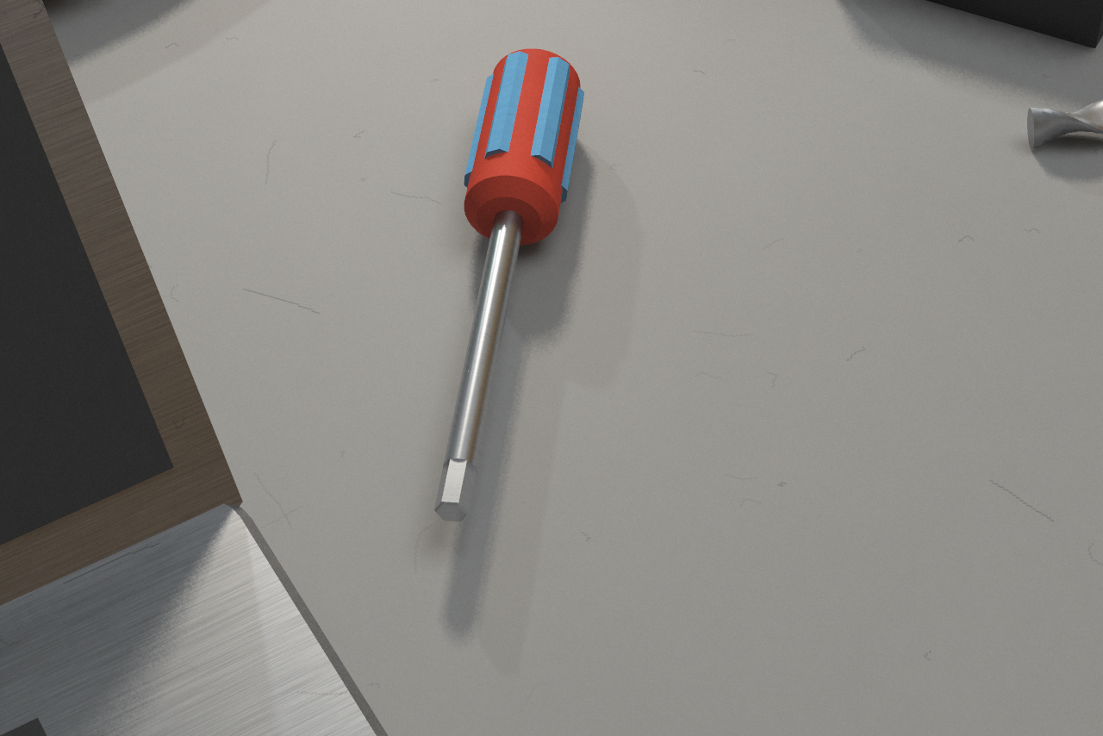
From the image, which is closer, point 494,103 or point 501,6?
point 494,103

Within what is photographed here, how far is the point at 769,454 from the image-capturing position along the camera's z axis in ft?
1.206

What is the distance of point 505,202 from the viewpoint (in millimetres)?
394

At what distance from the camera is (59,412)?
33.5 cm

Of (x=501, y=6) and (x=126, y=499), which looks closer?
(x=126, y=499)

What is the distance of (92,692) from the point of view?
323 millimetres

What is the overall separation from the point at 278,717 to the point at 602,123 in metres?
0.168

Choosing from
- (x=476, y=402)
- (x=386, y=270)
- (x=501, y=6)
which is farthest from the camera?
(x=501, y=6)

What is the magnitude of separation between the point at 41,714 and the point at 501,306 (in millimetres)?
115

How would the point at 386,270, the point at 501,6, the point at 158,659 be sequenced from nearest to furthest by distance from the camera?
the point at 158,659
the point at 386,270
the point at 501,6

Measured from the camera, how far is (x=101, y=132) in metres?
0.437

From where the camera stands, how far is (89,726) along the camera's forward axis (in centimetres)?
31.9

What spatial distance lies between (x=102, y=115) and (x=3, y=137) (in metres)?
0.119

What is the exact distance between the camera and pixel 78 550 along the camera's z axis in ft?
1.115

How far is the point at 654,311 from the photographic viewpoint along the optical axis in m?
0.394

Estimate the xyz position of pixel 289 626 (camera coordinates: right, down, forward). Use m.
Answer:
(-0.044, 0.043, 0.330)

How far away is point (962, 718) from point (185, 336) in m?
0.168

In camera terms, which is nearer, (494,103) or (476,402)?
(476,402)

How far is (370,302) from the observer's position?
1.308 feet

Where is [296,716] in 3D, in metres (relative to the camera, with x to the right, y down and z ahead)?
(-0.041, 0.056, 0.318)

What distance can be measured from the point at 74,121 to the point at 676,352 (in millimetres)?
124

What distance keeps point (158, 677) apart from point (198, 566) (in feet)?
0.075

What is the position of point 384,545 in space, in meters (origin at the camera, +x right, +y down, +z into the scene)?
(-0.030, 0.032, 0.357)
